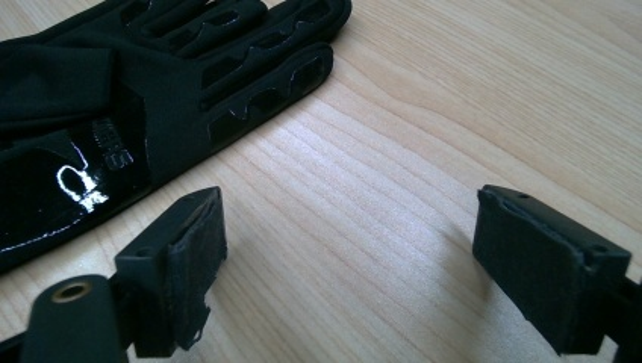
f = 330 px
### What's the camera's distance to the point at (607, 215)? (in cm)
around 11.0cm

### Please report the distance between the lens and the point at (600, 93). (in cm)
around 13.7cm

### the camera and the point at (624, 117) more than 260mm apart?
no

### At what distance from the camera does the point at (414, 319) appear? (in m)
around 0.094m

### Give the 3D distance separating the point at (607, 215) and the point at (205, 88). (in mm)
around 149mm

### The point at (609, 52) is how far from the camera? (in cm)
around 14.9cm

